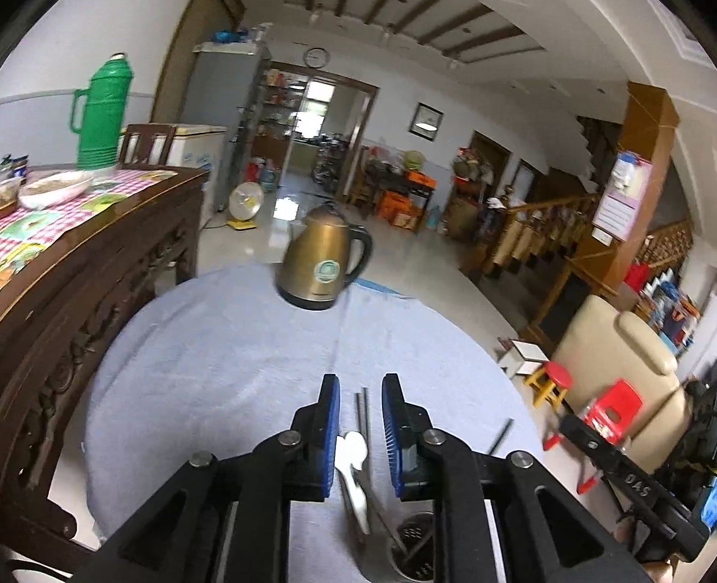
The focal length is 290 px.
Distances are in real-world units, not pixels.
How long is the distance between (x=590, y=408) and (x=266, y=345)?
1611 mm

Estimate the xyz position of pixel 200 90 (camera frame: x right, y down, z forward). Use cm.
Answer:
(-146.2, -191.7, 192.0)

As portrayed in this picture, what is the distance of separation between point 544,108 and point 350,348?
5.23m

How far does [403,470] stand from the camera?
0.07 meters

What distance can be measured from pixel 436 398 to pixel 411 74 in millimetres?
4833

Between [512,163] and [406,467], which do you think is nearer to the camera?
[406,467]

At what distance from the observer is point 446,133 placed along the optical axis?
13.736 ft

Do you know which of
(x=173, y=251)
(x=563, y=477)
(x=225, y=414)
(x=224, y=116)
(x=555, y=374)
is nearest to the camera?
(x=225, y=414)

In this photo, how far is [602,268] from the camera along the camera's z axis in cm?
157.9

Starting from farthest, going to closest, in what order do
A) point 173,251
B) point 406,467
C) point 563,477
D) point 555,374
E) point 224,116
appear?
point 224,116
point 555,374
point 563,477
point 173,251
point 406,467

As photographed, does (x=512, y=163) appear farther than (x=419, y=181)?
Yes

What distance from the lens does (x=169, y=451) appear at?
26.3cm

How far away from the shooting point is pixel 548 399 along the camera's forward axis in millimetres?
1600

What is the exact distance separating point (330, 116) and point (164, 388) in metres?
4.83

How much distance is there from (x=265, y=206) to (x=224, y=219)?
0.81m

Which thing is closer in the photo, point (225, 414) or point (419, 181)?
point (225, 414)

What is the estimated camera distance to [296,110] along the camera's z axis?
12.232ft

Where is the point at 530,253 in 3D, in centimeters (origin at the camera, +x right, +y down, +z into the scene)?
(214.1, -50.5, 313.3)

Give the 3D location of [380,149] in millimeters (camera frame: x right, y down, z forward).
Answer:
(356, -2264, 4203)

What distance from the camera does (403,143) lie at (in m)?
4.20

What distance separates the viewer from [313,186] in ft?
15.46

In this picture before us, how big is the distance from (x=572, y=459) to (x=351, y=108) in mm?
5072

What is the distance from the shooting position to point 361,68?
3471 mm
